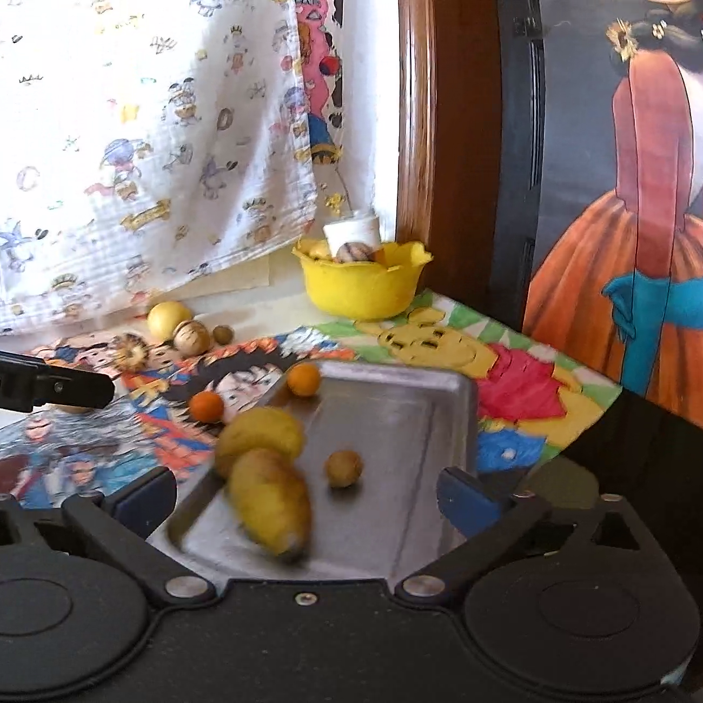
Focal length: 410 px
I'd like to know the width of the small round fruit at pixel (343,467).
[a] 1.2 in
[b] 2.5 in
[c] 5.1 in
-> [a] 1.2 in
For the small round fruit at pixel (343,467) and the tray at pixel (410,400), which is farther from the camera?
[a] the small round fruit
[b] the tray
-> [b] the tray
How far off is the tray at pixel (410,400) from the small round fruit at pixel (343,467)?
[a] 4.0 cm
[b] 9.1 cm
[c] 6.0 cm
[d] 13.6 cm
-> [d] 13.6 cm
